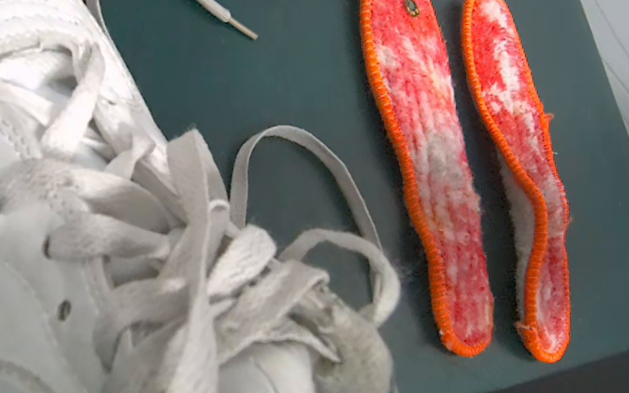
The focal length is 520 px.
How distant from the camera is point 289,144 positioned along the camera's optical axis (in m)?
0.265

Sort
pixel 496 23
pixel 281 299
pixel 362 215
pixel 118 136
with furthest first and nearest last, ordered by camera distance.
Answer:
pixel 496 23 > pixel 362 215 > pixel 118 136 > pixel 281 299

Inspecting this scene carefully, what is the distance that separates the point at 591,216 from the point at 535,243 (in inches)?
4.98

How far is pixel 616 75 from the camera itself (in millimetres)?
616

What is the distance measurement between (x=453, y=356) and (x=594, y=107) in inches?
12.03

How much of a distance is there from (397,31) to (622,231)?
0.290 m

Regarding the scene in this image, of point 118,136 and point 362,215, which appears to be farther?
point 362,215

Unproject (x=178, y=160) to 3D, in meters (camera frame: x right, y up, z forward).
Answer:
(-0.029, 0.007, 0.109)

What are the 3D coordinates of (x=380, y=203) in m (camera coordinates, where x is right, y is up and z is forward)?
(0.031, -0.003, 0.306)

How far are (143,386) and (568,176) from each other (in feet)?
1.483

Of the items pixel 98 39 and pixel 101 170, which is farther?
pixel 98 39

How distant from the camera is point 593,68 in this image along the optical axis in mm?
562

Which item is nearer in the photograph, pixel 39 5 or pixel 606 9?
pixel 39 5

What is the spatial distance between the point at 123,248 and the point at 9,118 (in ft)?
0.145

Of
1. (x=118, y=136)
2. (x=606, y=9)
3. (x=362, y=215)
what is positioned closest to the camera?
(x=118, y=136)

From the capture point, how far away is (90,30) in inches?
5.21

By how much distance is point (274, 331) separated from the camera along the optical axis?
95mm

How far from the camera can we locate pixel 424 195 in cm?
32.0

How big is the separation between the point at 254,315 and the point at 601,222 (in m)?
0.459

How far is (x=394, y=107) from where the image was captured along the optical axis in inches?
12.41

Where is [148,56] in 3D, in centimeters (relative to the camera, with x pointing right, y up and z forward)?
(-7.0, 5.7, 21.3)

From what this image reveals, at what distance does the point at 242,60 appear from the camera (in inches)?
9.96

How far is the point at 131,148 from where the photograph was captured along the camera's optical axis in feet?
0.380
